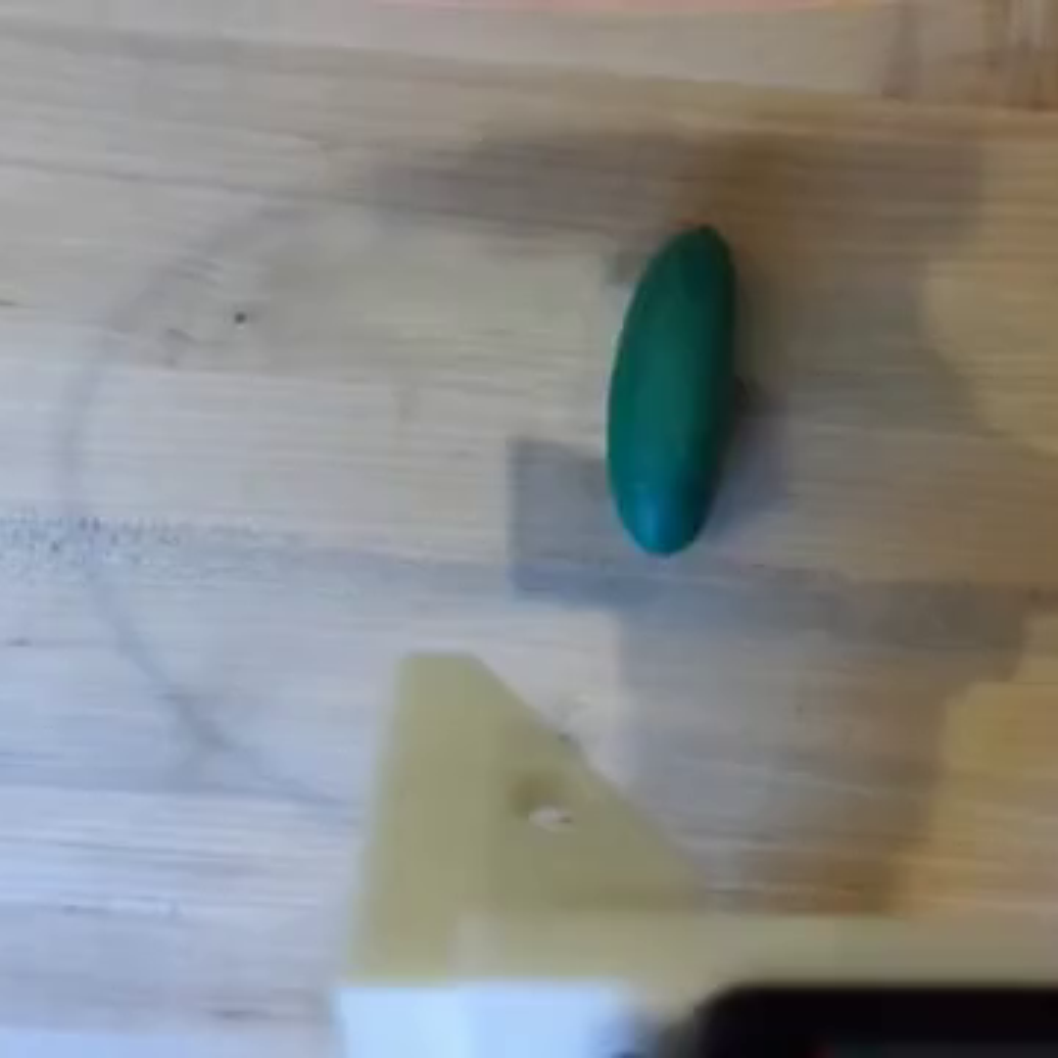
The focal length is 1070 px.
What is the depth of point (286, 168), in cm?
30.1
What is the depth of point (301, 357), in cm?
31.4
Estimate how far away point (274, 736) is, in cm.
34.2
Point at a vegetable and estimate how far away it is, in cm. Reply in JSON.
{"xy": [671, 389], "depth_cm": 28.6}
